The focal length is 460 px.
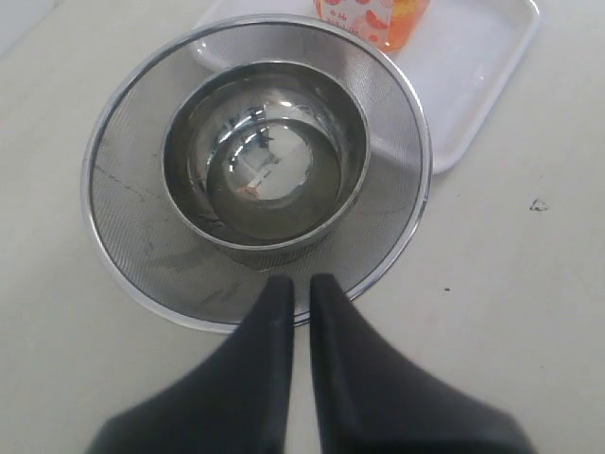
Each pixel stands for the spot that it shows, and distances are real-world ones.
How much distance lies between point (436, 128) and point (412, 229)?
0.446ft

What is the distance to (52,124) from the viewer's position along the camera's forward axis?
1.379ft

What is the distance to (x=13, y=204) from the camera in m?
0.39

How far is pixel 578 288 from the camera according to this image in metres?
0.32

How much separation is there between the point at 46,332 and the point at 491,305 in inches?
12.59

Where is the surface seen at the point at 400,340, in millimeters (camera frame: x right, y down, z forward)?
(68, 92, 317)

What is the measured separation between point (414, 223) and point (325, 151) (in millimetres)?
93

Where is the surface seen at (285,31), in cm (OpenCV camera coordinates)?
(-1.1, -12.8, 34.2)

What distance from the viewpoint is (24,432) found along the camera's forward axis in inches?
12.68

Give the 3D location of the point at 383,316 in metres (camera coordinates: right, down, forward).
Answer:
(0.057, 0.077, 0.325)

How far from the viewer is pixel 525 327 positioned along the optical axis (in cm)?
31.1

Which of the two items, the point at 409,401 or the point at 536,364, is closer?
the point at 409,401

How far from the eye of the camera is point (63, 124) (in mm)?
419

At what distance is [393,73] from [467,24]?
14.5cm

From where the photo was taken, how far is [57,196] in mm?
392

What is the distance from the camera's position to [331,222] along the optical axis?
29.4cm

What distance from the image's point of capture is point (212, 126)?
0.34m

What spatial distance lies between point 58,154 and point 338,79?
253mm

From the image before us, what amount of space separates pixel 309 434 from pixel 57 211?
0.26 m

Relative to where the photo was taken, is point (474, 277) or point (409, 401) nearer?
point (409, 401)

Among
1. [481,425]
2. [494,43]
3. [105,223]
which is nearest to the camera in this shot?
[481,425]

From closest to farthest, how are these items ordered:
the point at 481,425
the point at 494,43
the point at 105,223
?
the point at 481,425
the point at 105,223
the point at 494,43

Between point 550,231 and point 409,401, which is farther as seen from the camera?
point 550,231
